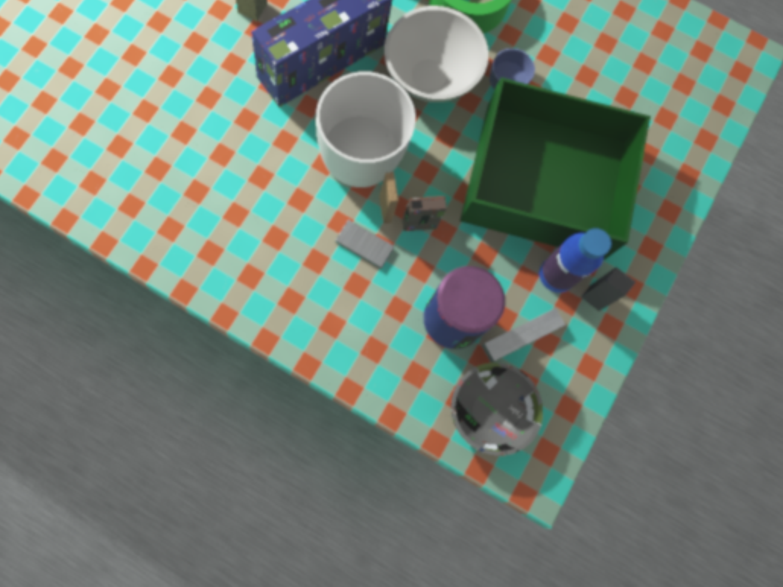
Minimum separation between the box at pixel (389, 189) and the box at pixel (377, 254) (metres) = 0.02
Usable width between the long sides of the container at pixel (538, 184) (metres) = 0.16
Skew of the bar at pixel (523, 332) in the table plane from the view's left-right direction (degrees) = 28
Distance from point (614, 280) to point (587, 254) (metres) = 0.06
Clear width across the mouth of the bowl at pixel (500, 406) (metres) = 0.10
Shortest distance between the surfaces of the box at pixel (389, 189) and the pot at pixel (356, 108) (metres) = 0.01
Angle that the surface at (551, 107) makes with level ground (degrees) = 90
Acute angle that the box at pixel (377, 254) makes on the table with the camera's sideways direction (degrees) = 30
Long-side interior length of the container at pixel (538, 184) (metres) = 0.18
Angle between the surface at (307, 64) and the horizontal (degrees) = 90
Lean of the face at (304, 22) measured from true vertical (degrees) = 90
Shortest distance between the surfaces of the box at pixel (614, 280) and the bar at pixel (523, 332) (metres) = 0.04
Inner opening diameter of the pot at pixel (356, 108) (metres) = 0.11
